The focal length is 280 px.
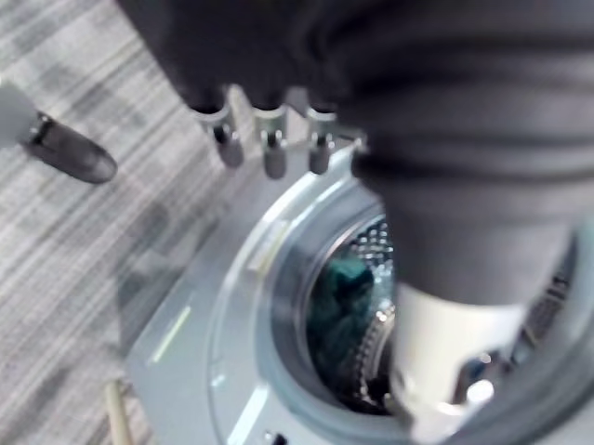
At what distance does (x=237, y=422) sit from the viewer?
0.262 m

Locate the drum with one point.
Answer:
[371,367]

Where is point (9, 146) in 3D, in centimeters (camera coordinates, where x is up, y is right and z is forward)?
(11.4, -43.2, 43.0)

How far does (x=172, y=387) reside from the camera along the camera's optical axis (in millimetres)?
357

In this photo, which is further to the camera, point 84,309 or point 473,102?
point 84,309

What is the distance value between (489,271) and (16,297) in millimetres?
616

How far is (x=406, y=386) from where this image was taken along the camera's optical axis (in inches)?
2.82

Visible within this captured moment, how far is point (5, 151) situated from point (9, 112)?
59 mm

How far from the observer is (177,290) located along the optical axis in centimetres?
55.0

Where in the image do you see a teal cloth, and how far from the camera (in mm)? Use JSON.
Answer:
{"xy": [339, 306], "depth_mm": 462}

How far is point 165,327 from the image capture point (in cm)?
48.1

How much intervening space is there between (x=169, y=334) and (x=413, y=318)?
48.3 centimetres

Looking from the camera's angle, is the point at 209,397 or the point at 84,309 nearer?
the point at 209,397

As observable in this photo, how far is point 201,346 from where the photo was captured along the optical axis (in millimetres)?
376

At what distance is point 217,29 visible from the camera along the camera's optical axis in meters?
0.068

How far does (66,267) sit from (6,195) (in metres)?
0.134

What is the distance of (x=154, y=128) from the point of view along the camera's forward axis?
0.555 m

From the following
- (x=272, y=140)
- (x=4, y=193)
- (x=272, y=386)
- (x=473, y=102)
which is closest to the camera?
(x=473, y=102)

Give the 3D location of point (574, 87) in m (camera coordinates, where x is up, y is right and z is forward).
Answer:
(0.018, 0.037, 0.036)
